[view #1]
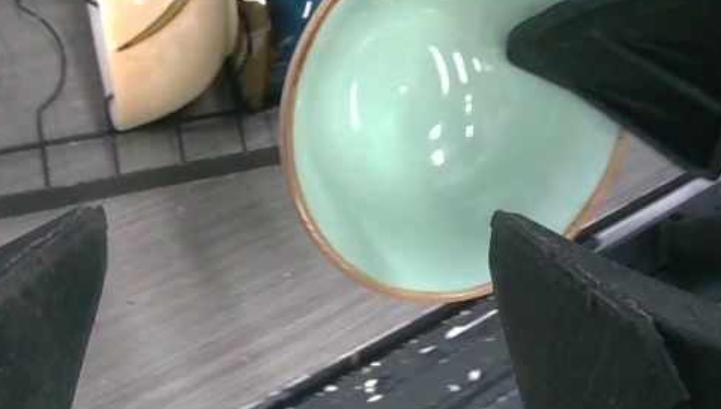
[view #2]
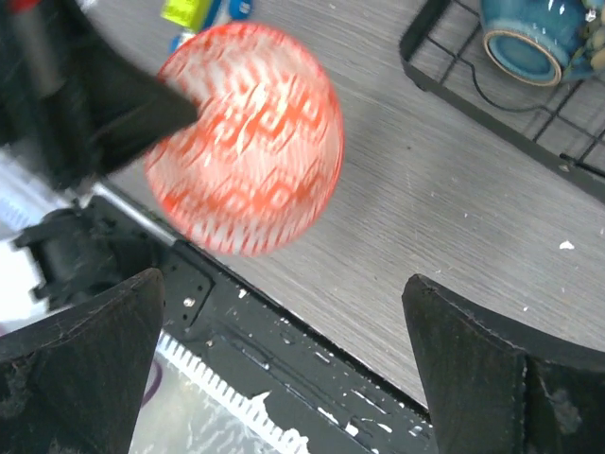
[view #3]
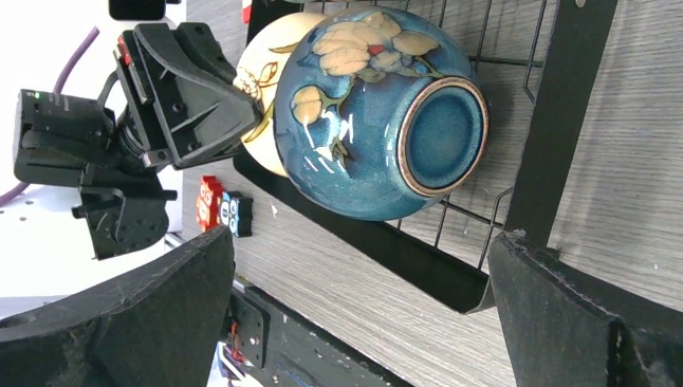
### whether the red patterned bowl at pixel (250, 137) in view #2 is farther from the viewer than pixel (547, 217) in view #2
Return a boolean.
False

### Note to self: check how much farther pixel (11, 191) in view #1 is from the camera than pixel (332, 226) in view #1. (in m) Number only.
0.130

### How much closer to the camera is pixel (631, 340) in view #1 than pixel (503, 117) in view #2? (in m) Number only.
0.268

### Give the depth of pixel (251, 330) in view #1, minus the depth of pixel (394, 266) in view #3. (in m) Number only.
0.089

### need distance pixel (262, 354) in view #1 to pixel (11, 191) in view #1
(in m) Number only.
0.163

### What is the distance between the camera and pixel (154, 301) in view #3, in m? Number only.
0.096

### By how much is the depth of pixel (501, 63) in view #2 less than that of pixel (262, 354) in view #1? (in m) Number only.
0.059

